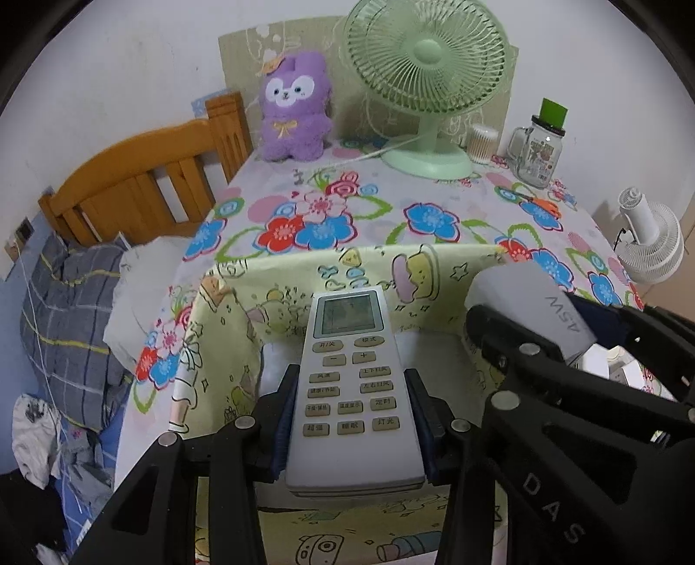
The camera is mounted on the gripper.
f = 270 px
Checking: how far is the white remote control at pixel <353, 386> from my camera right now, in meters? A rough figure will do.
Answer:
0.10
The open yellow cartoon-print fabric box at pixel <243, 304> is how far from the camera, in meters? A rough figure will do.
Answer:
0.17
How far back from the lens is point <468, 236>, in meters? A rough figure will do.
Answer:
0.30
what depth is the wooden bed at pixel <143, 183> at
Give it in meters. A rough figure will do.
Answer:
0.49
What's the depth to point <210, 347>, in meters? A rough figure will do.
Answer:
0.13
